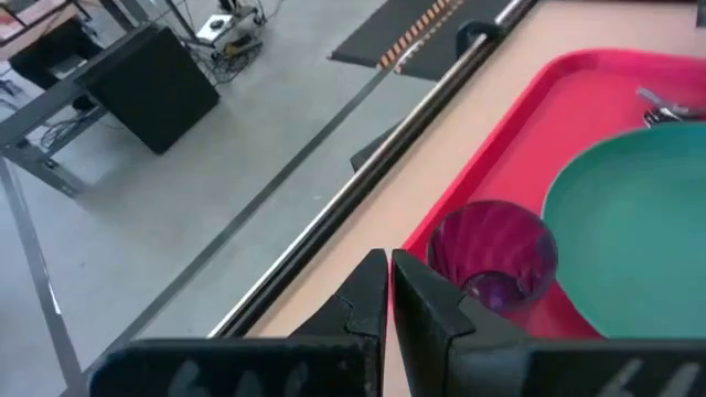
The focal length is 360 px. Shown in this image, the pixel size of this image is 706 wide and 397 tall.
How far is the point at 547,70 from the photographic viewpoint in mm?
467

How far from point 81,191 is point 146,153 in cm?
53.4

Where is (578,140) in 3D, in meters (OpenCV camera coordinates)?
(0.259, -0.072, 0.412)

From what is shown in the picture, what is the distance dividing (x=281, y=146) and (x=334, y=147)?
1.150 ft

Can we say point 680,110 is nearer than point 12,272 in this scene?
Yes

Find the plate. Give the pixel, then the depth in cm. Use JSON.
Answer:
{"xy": [639, 221], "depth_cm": 32.3}

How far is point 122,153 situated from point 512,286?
9.754 feet

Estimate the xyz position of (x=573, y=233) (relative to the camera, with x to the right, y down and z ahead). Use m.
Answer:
(0.203, 0.029, 0.332)

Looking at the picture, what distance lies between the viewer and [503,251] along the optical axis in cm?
29.8

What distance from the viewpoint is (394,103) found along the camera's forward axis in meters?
1.923

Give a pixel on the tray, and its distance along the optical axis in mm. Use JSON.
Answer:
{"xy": [519, 121], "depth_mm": 449}

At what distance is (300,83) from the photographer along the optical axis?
2.368m

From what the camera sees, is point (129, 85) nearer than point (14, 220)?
Yes

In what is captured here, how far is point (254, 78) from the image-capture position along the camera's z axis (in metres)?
2.620

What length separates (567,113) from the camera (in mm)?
441

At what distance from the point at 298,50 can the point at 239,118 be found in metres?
0.732

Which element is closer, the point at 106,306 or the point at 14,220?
the point at 106,306

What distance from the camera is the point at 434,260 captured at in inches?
10.47

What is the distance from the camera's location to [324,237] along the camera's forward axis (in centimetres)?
45.4

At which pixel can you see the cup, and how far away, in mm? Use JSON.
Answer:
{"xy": [492, 256], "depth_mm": 301}
